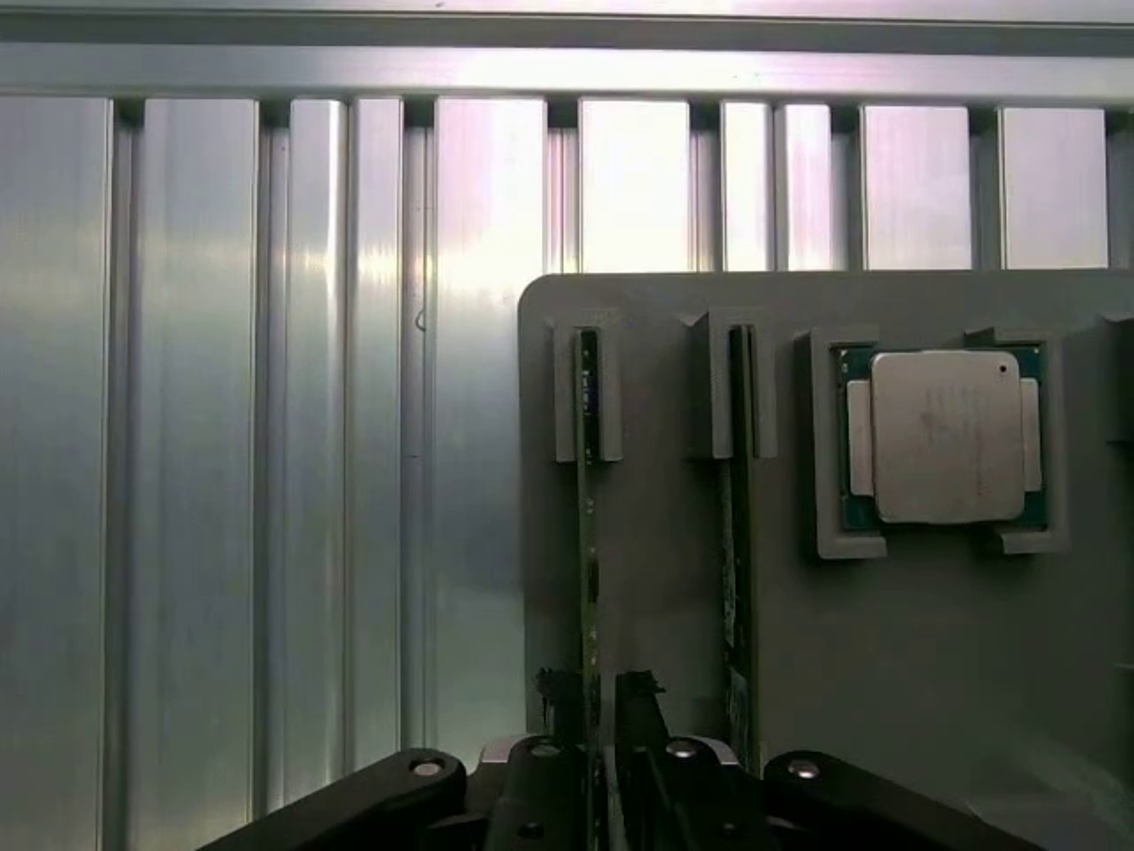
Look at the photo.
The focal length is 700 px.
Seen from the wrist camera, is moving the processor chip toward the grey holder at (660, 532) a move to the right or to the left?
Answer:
left
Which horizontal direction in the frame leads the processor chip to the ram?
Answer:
left
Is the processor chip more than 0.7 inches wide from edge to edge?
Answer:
Yes.
